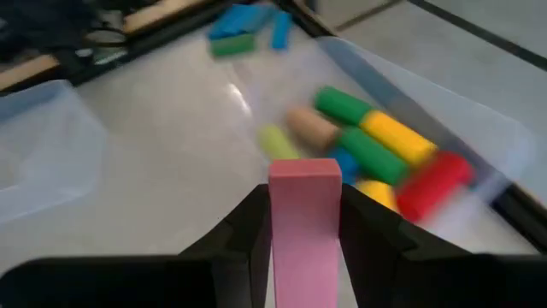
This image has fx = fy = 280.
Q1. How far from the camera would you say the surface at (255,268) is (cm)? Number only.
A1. 7.1

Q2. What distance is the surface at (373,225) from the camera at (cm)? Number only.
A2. 7.1

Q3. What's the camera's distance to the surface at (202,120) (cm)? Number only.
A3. 37.5

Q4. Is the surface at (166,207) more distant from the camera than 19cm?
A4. Yes.

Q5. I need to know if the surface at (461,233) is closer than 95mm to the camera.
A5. No.

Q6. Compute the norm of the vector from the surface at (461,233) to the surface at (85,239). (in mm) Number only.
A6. 377

